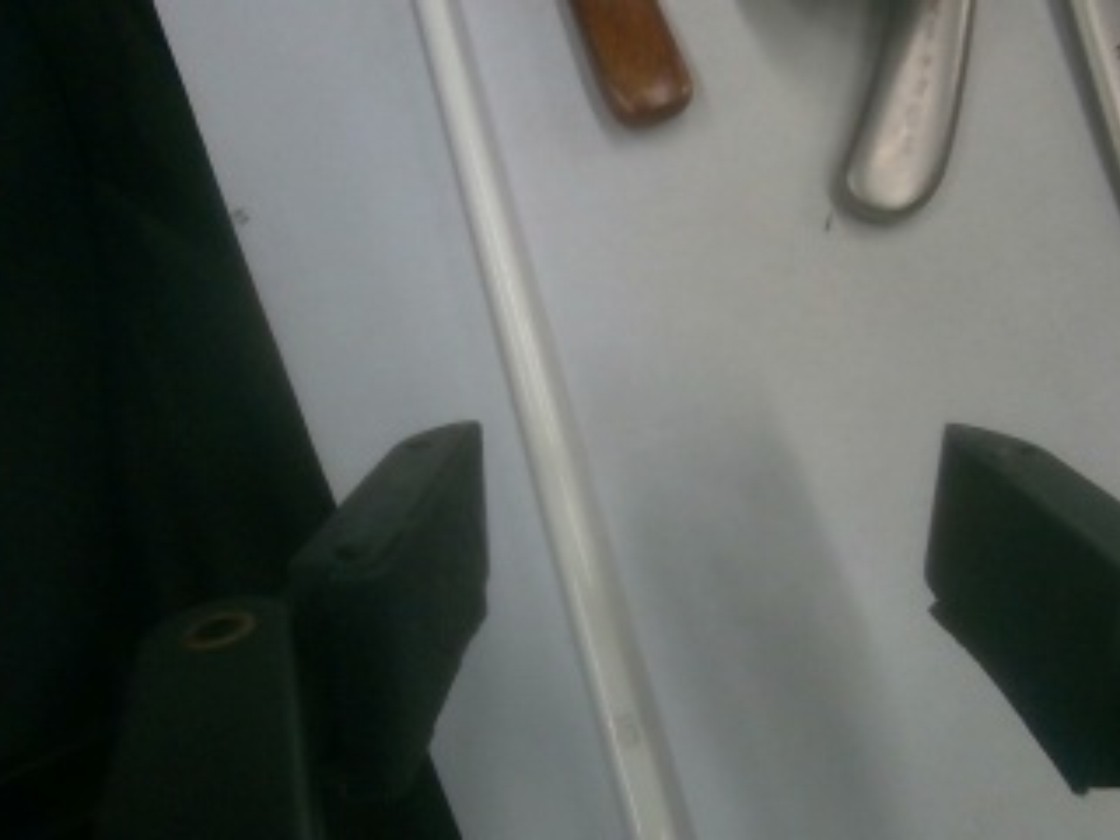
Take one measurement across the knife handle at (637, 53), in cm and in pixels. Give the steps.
Physical size ≈ 1.5 cm
Endpoints: (593, 69), (672, 41)
Apparent size = √((672 − 593)² + (69 − 41)²) = 84 px
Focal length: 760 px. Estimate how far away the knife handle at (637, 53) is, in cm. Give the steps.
Depth = focal length × physical size / apparent size = 760 × 1.5 / 84 = 13.6 cm
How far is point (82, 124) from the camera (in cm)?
17.4
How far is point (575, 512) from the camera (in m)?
0.137
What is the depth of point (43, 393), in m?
0.158
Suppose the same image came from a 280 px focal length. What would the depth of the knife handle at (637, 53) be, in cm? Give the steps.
Depth = focal length × physical size / apparent size = 280 × 1.5 / 84 = 5.0 cm
